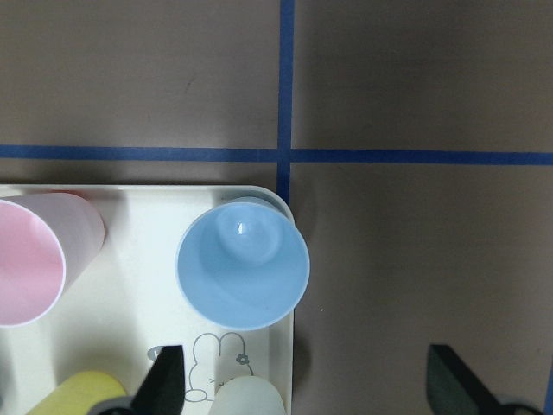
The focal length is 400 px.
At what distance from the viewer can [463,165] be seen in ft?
1.004

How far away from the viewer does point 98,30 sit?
279 millimetres

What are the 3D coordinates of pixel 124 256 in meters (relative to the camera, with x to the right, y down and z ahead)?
(-0.119, 0.036, 0.309)

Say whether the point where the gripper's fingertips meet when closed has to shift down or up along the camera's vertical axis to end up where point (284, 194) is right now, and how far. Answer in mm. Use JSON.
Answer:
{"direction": "up", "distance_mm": 69}

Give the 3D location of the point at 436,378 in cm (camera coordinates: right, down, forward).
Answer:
(5.5, 5.9, 13.9)

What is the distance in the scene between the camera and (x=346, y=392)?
340 mm

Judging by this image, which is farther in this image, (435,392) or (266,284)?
(266,284)

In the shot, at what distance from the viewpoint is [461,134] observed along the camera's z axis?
0.990 ft

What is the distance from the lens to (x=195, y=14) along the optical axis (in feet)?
0.916

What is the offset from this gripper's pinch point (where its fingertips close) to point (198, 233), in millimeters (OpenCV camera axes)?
(-64, -42, 96)

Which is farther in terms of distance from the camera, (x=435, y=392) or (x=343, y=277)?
(x=343, y=277)

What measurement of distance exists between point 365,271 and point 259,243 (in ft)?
0.289

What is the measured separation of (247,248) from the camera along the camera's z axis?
310mm

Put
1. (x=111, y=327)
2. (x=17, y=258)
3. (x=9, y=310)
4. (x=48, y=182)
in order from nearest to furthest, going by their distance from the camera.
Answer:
1. (x=9, y=310)
2. (x=17, y=258)
3. (x=48, y=182)
4. (x=111, y=327)

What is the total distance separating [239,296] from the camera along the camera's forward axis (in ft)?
0.877

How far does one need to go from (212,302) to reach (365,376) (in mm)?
166

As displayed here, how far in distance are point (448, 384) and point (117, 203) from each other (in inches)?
9.94

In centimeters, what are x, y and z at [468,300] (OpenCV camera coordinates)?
(15.5, 7.5, 32.8)

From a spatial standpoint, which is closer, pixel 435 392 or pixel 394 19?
pixel 435 392

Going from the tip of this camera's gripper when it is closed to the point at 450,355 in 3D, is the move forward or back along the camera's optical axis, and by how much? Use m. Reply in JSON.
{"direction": "back", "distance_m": 0.027}

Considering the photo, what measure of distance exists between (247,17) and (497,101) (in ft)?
0.633

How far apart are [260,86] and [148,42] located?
0.276ft

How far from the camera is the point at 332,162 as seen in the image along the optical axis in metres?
0.302

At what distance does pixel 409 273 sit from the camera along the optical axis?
12.65 inches

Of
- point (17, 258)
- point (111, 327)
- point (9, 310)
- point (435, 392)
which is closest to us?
point (435, 392)

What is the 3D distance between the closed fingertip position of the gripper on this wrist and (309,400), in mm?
210

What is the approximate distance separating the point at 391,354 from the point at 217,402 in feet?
0.481
